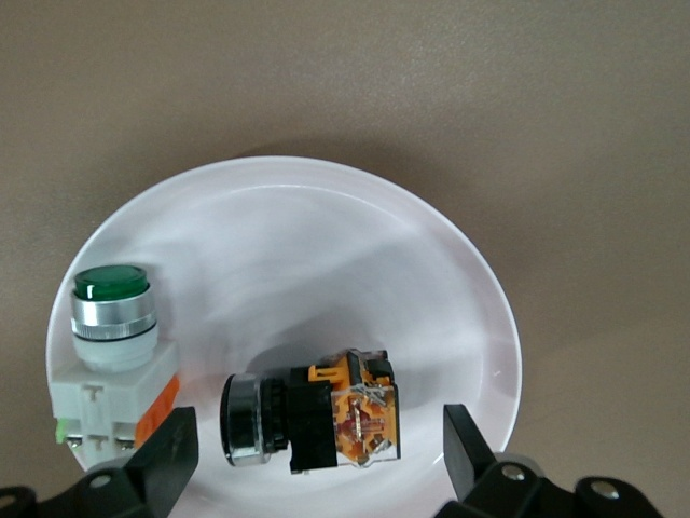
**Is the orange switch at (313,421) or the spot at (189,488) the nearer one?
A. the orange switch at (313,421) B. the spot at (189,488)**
A

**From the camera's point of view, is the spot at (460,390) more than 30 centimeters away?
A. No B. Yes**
A

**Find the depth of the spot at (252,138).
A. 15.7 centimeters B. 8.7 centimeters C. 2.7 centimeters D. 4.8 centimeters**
A

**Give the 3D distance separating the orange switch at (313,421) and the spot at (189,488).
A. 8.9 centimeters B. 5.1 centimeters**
A

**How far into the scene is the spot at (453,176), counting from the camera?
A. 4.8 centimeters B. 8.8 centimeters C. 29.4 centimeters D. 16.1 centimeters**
D

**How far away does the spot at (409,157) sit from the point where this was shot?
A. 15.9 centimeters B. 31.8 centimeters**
A

